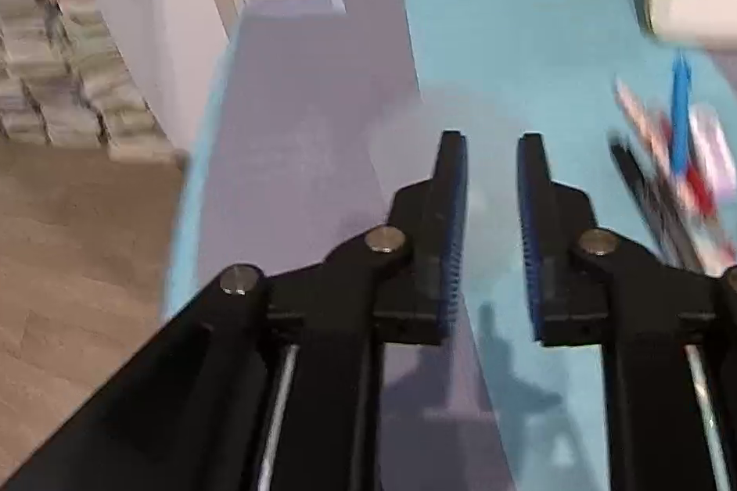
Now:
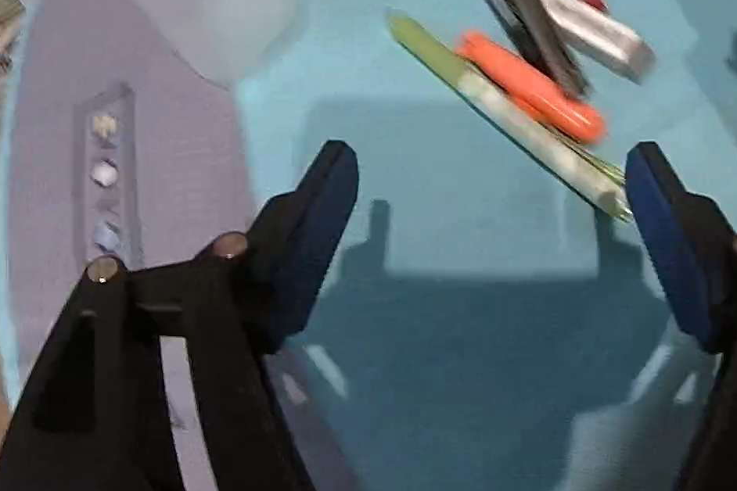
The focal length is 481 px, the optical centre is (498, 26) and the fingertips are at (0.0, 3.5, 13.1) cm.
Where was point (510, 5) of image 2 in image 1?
[676, 255]
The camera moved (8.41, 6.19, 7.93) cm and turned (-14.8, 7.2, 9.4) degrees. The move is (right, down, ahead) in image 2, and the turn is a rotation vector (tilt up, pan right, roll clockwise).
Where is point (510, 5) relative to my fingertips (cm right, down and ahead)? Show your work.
Same point in image 1: (676, 255)
Lens distortion: too large to triangulate
Depth ≈ 20.6 cm
Right of the camera = (x − centre x) × depth ÷ focal length = (510 − 498) × 20.6 ÷ 481 = 0.5 cm
Down from the camera = (y − centre y) × depth ÷ focal length = (5 − 26) × 20.6 ÷ 481 = -0.9 cm
From the fingertips = (right, down, depth) − fingertips = (0.5, -0.9, 20.6) − (0.0, 3.5, 13.1) = (0.5, -4.4, 7.5) cm
Is that point where the fingertips would close? no
